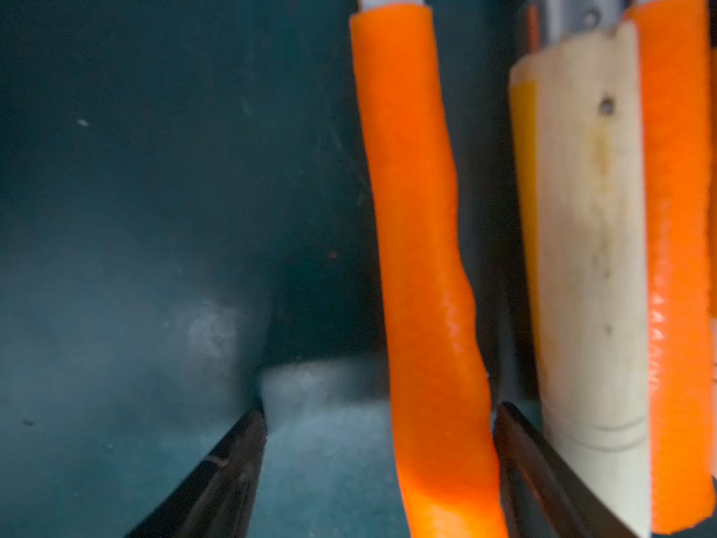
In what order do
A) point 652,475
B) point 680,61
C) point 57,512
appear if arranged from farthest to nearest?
point 57,512 → point 652,475 → point 680,61

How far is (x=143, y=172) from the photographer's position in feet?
0.241

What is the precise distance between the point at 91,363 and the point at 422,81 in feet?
0.375

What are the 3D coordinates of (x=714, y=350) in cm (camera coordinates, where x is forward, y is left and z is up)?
(7.5, -9.3, -2.0)

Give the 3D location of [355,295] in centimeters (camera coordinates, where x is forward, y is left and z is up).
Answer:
(8.7, 0.1, -0.7)

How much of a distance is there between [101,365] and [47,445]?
3.7 cm

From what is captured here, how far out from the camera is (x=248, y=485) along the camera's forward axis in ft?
0.283

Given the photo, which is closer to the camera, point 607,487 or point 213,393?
point 607,487

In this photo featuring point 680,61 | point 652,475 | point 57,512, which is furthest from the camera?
point 57,512

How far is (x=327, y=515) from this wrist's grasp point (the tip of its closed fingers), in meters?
0.050

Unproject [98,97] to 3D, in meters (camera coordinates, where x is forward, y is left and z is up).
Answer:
(0.068, 0.057, 0.036)

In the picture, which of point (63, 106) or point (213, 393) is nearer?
point (63, 106)

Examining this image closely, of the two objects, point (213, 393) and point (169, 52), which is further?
point (213, 393)

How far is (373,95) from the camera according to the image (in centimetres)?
6.2

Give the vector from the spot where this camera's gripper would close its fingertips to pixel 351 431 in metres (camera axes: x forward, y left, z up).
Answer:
(0.009, 0.006, -0.004)

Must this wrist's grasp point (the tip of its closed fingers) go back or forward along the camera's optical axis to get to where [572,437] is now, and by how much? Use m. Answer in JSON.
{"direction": "back", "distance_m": 0.025}

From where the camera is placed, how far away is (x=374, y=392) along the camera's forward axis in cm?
10.0

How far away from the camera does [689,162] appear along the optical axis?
61 millimetres

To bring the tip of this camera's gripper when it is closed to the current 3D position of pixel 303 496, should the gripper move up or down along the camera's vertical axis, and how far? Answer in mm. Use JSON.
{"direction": "down", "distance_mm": 31}

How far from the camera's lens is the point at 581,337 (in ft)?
0.209

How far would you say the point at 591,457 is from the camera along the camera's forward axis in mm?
70

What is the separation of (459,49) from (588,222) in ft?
0.148

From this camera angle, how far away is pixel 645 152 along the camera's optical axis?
61 millimetres

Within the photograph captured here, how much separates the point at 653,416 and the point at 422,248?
0.074 m

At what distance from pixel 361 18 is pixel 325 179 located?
0.032 meters

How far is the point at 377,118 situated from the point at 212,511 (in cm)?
8.6

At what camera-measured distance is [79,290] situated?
0.274 ft
